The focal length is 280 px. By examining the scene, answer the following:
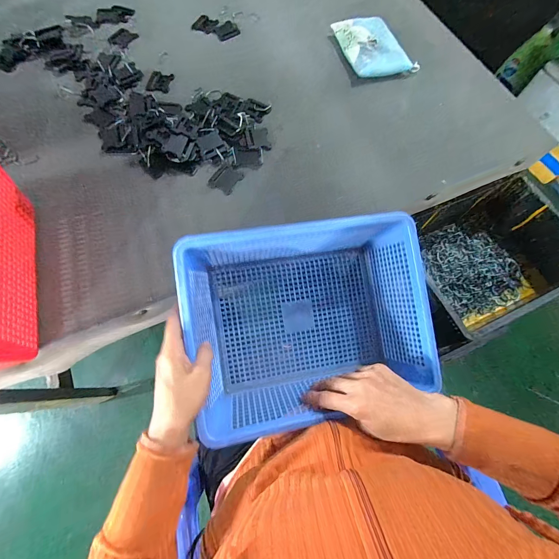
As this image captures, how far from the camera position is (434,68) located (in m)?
0.612

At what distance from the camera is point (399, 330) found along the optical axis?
0.408 m

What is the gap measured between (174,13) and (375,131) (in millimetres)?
542

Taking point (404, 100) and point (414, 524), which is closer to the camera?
point (414, 524)

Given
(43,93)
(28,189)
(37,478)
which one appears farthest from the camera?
(37,478)

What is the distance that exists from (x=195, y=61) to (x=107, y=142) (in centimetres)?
26.8

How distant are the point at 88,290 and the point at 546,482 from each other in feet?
1.843

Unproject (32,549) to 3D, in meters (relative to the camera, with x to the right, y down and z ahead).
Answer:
(-0.721, 0.788, 0.830)

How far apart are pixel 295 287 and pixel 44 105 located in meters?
0.587

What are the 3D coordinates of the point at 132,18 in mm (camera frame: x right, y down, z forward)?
(-328, -583, 637)

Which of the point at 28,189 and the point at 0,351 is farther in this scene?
the point at 28,189

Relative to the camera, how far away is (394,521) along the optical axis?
17.6cm

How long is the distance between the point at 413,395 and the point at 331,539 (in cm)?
17.1

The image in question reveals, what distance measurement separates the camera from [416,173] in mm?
543

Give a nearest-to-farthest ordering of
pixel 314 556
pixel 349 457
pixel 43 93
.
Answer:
pixel 314 556 → pixel 349 457 → pixel 43 93

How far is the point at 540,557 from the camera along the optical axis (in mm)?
153

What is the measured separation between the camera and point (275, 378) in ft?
1.402

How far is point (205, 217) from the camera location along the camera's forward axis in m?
0.464

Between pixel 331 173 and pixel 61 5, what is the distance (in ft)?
2.394

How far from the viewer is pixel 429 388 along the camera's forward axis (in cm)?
35.8

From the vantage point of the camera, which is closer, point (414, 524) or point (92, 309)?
point (414, 524)

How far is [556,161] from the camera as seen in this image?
4.161 feet

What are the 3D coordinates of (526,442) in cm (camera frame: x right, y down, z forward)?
(23.7, 15.7, 27.3)
